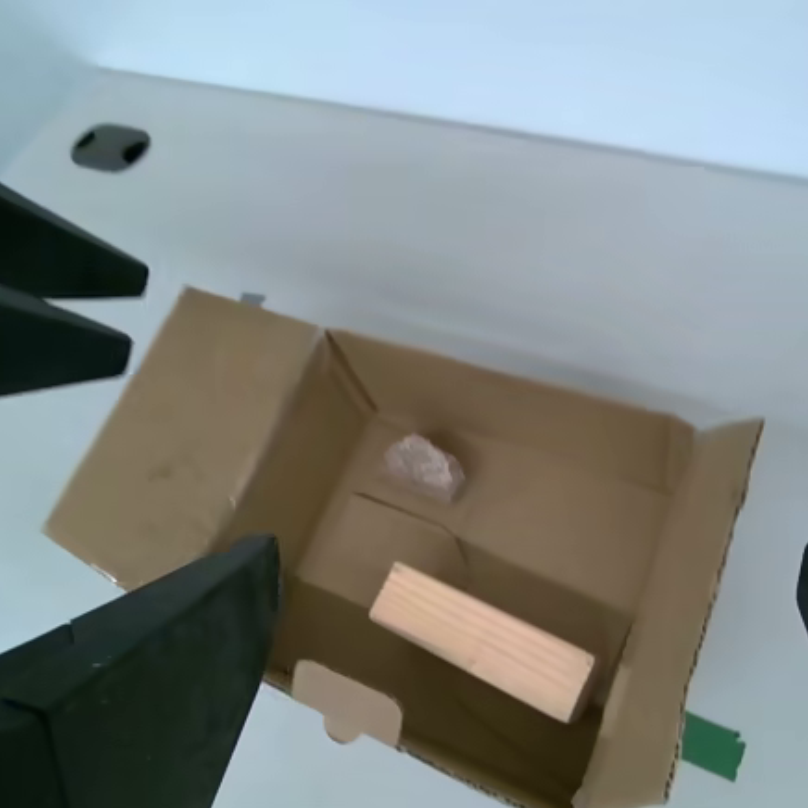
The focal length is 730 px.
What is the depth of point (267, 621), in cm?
10.3
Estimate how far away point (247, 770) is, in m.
0.449
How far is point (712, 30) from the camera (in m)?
0.489
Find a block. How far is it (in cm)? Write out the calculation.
Pixel: (506, 651)
Edges: (382, 591), (586, 693)
Size in pixels = sqrt((586 - 382)^2 + (693 - 591)^2) = 228 px
Real size ≈ 12.3 cm
Distance = focal length * real size / size in pixels = 730 * 12.3 / 228 = 39.4 cm
